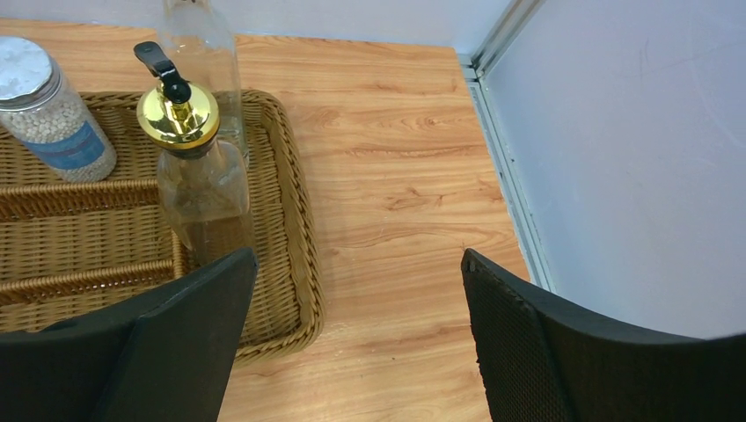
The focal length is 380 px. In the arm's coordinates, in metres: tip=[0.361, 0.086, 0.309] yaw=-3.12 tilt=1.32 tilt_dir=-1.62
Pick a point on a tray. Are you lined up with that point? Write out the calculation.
Tray: at (280, 255)
Going straight down, the gripper lands at: (304, 333)
Error right in the image ≈ -0.029 m
Error up in the image ≈ 0.091 m
Image right, in the arm's axes = (cos(yaw), sin(yaw)) = (cos(-3.12), sin(-3.12)) = (-1.000, -0.022)
Image up, in the arm's axes = (-sin(yaw), cos(yaw)) = (0.022, -1.000)
Move = error right * image right + error up * image up = -0.029 * (-1.000, -0.022) + 0.091 * (0.022, -1.000) = (0.031, -0.090) m
Goal = tip + move = (0.361, 0.086) + (0.031, -0.090) = (0.392, -0.004) m
Length of the move = sqrt(0.031^2 + (-0.090)^2) = 0.095 m
Lined up (within 0.02 m)? 0.095 >= 0.02, so no
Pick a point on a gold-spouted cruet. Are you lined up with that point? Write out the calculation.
Gold-spouted cruet: at (189, 167)
Going straight down, the gripper lands at: (304, 333)
Error right in the image ≈ -0.081 m
Error up in the image ≈ 0.060 m
Image right, in the arm's axes = (cos(yaw), sin(yaw)) = (cos(-3.12), sin(-3.12)) = (-1.000, -0.022)
Image up, in the arm's axes = (-sin(yaw), cos(yaw)) = (0.022, -1.000)
Move = error right * image right + error up * image up = -0.081 * (-1.000, -0.022) + 0.060 * (0.022, -1.000) = (0.082, -0.058) m
Goal = tip + move = (0.361, 0.086) + (0.082, -0.058) = (0.443, 0.028) m
Length of the move = sqrt(0.082^2 + (-0.058)^2) = 0.100 m
Lined up (within 0.02 m)? 0.100 >= 0.02, so no
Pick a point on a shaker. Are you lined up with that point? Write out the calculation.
Shaker: at (48, 105)
Going straight down, the gripper lands at: (304, 333)
Error right in the image ≈ -0.216 m
Error up in the image ≈ 0.152 m
Image right, in the arm's axes = (cos(yaw), sin(yaw)) = (cos(-3.12), sin(-3.12)) = (-1.000, -0.022)
Image up, in the arm's axes = (-sin(yaw), cos(yaw)) = (0.022, -1.000)
Move = error right * image right + error up * image up = -0.216 * (-1.000, -0.022) + 0.152 * (0.022, -1.000) = (0.219, -0.147) m
Goal = tip + move = (0.361, 0.086) + (0.219, -0.147) = (0.580, -0.061) m
Length of the move = sqrt(0.219^2 + (-0.147)^2) = 0.264 m
Lined up (within 0.02 m)? 0.264 >= 0.02, so no
